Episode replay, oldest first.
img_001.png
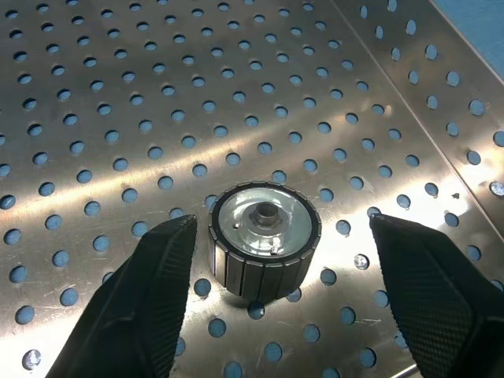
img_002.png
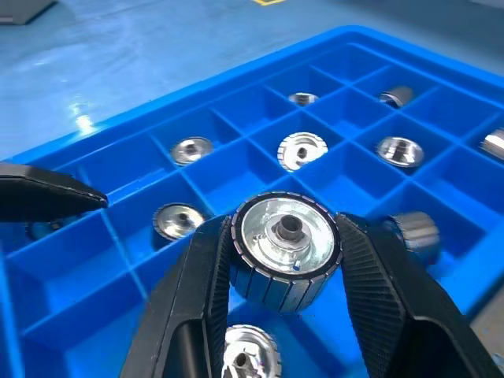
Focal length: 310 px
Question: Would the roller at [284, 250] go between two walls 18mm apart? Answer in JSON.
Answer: {"answer": false}

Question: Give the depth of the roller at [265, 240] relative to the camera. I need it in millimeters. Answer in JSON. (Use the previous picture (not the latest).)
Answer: {"answer_mm": 111}

